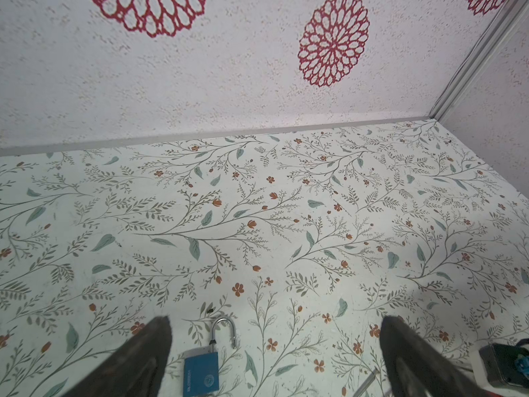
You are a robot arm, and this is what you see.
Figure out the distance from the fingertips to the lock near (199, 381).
Around 216 mm to the lock near (199, 381).
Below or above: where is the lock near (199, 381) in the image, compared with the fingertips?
The lock near (199, 381) appears below the fingertips in the image.
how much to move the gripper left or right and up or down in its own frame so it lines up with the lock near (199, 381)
Move 79 mm to the left and 186 mm down.
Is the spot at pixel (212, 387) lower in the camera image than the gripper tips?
Yes.
